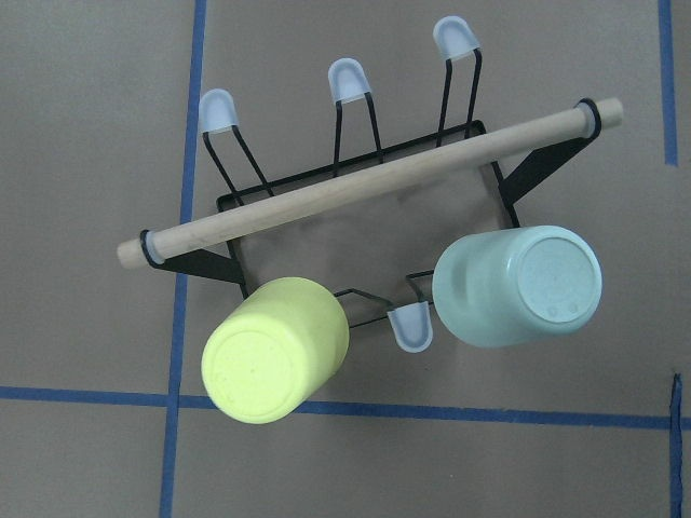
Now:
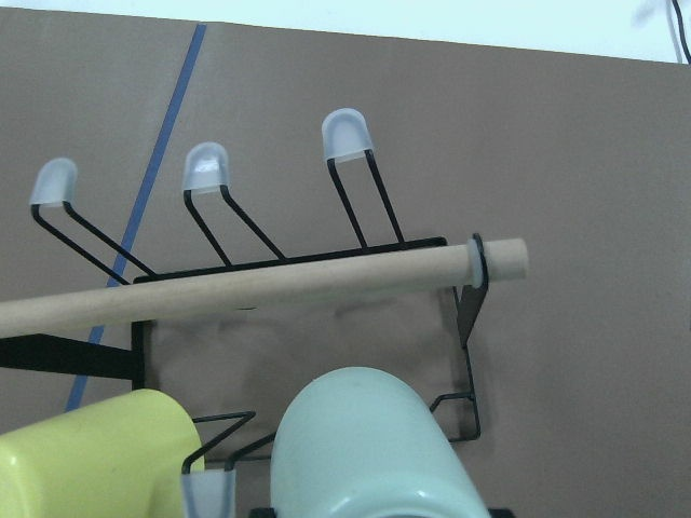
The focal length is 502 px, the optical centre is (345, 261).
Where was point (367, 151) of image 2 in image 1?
[475, 50]
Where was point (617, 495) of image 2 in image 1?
[632, 293]
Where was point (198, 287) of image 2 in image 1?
[393, 169]
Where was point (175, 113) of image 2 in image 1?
[204, 41]
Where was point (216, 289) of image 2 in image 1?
[408, 168]
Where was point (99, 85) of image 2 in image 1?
[116, 21]
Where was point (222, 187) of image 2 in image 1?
[367, 94]
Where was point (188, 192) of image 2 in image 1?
[339, 102]
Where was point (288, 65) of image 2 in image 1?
out of view
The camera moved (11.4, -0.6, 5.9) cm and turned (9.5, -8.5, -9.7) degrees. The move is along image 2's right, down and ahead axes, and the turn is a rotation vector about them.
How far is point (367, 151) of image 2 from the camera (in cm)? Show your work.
In image 1: (475, 50)
Lens distortion: small
Without the rotation = (475, 50) rotated by (-9.5, 8.5, 9.7) degrees = (577, 164)
Shift in x = 577 − 367 = 210 px
Pixels from centre = 577 − 345 = 232 px
Depth = (focal length × move right − pixels from centre × move ahead) / shift = (502 × 11.4 − 232 × 5.9) / 210 = (5722.8 − 1368.8) / 210 = 4354 / 210 = 20.7 cm
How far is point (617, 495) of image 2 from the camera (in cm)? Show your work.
In image 1: (632, 293)
Lens distortion: small
Without the rotation = (632, 293) rotated by (-9.5, 8.5, 9.7) degrees = (735, 449)
Shift in x = 735 − 617 = 118 px
Pixels from centre = 735 − 345 = 390 px
Depth = (focal length × move right − pixels from centre × move ahead) / shift = (502 × 11.4 − 390 × 5.9) / 118 = (5722.8 − 2301) / 118 = 3421.8 / 118 = 29.0 cm
